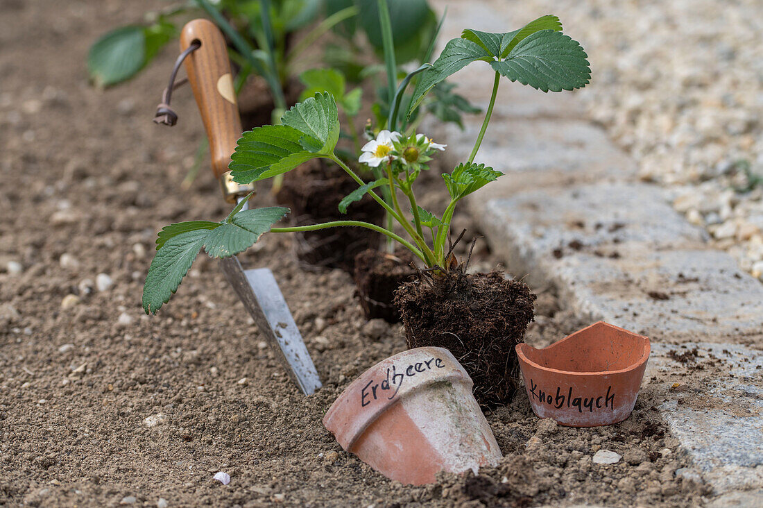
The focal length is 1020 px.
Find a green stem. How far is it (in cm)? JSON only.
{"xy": [352, 224], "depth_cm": 58.3}
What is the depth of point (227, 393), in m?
0.68
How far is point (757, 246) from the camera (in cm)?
80.0
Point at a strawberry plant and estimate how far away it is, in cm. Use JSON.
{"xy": [381, 153], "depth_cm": 58.2}
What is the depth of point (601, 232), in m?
0.83
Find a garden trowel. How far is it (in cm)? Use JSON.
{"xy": [220, 147], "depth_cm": 68.6}
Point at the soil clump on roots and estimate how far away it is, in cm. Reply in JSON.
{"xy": [472, 325], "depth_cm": 61.3}
